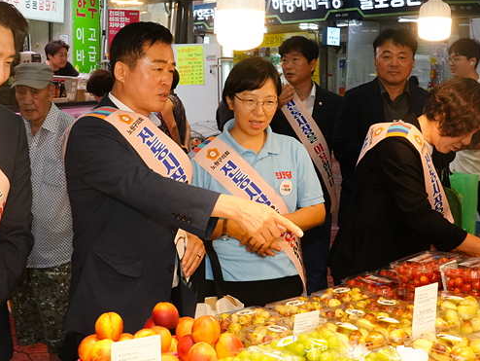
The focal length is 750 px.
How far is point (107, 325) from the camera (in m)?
2.178
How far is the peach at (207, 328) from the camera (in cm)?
217.6
